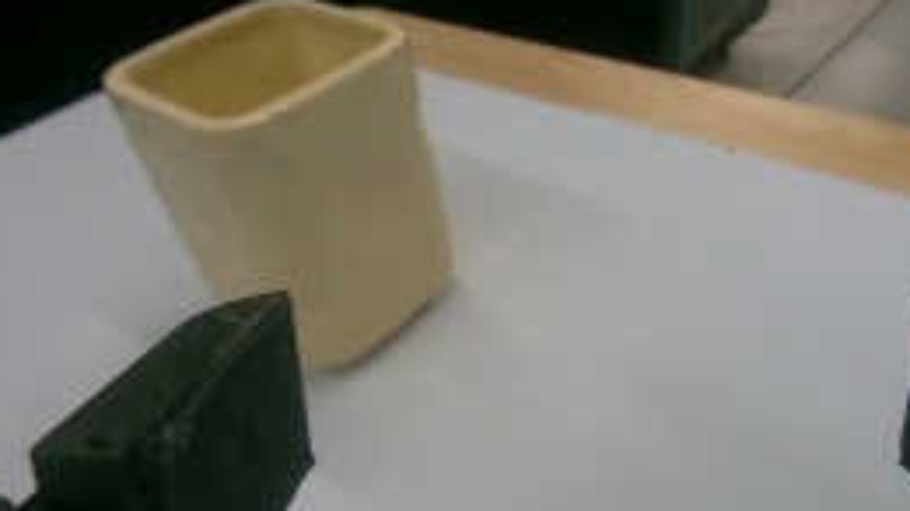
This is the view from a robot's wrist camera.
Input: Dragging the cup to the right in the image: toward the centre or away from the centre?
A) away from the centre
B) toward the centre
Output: B)
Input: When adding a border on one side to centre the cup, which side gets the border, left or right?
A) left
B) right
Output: A)
